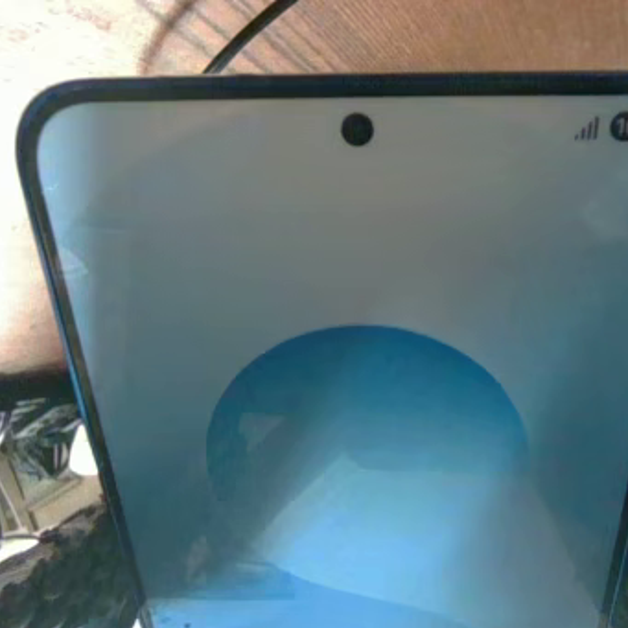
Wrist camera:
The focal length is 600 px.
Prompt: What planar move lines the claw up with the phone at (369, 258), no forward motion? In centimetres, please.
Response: The offset is 0.1cm to the left and 5.0cm up.

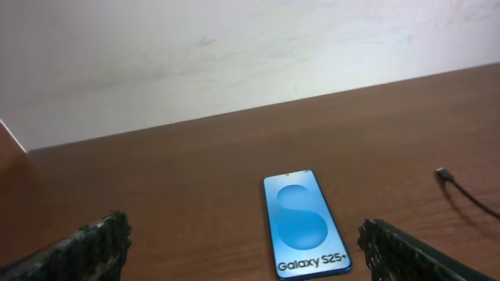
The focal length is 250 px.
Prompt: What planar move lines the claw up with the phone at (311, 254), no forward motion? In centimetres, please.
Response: The offset is 6.3cm to the right and 14.6cm down.

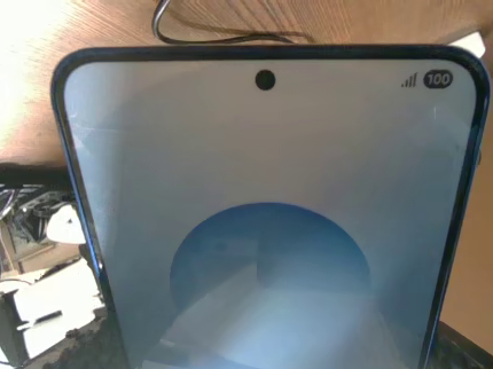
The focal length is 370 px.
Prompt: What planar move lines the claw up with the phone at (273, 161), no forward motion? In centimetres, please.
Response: The offset is 0.0cm to the left and 5.0cm up.

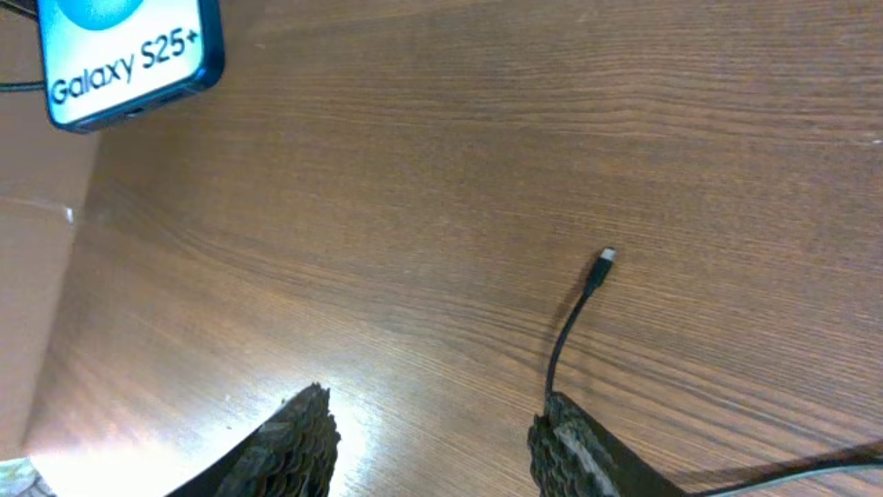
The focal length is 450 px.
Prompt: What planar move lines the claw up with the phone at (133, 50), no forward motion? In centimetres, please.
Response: The offset is 10.0cm to the left and 6.9cm up.

